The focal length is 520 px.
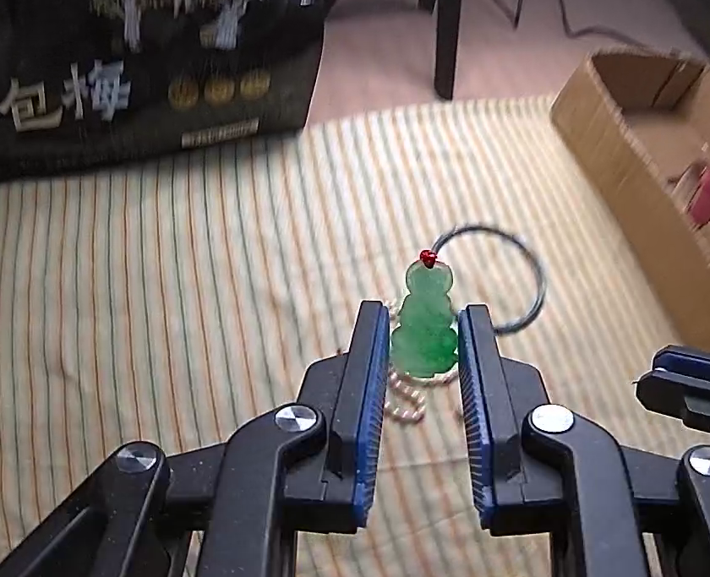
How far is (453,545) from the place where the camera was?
0.707 feet

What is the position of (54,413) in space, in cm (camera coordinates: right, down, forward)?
(-13.9, 6.4, 20.9)

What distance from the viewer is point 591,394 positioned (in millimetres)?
259

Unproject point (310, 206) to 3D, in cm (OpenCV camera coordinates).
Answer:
(-2.5, -4.5, 28.5)

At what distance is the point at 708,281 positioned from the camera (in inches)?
9.60

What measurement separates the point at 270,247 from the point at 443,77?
7.39 inches

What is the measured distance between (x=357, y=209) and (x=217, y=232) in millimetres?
79

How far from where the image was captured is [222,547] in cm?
5.9

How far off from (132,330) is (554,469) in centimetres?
21.2

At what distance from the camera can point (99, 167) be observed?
0.27 metres

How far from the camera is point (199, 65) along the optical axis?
0.789ft

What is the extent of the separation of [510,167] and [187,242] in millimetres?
209

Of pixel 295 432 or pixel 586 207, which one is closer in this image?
pixel 295 432

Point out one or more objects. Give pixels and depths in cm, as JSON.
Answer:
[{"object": "striped cloth", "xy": [80, 330], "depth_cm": 23.0}, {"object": "green pendant", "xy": [424, 322], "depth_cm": 12.3}]

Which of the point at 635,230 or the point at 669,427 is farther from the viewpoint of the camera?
the point at 635,230

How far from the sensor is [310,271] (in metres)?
0.27

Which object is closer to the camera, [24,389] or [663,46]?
[24,389]

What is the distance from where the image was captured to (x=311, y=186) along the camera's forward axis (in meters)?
0.29
